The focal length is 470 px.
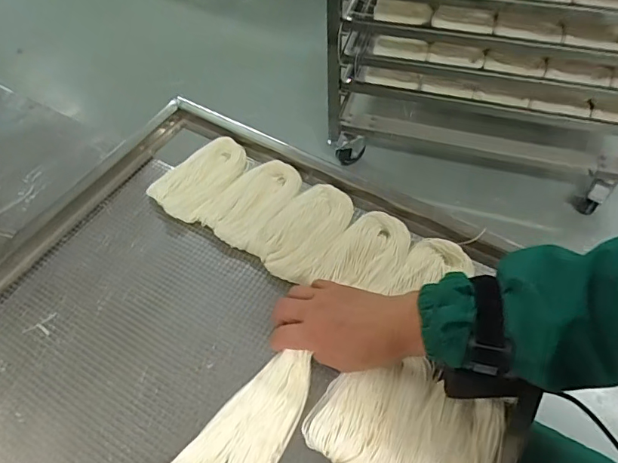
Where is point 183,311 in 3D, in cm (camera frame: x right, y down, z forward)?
(-14.4, 9.2, 54.3)

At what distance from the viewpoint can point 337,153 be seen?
1.500 metres

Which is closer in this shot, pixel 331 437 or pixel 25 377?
pixel 331 437

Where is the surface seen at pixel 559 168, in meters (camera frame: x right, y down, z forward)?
(0.743, -0.187, 1.404)

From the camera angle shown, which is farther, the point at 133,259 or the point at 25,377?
the point at 133,259

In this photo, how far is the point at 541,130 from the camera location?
4.893 ft

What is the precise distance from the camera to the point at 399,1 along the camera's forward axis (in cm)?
112.2

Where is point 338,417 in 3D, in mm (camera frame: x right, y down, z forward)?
(28, 177, 451)

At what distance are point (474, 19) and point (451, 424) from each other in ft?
3.282

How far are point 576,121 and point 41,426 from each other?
4.359 feet

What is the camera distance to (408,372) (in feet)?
1.585

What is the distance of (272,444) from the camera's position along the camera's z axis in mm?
451

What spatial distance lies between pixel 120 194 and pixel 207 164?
0.408 feet

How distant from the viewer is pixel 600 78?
1141 mm

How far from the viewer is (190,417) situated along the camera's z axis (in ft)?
1.541

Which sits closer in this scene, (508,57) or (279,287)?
(279,287)

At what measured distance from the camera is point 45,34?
2034mm

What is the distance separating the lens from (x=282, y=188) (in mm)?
629

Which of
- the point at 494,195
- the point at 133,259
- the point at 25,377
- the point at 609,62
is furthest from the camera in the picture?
the point at 494,195

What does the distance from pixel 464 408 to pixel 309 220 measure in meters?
0.275

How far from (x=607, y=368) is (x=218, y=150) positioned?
1.672 feet

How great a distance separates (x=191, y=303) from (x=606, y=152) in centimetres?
136.6

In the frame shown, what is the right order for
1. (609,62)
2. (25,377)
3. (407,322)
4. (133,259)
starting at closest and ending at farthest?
(407,322) → (25,377) → (133,259) → (609,62)
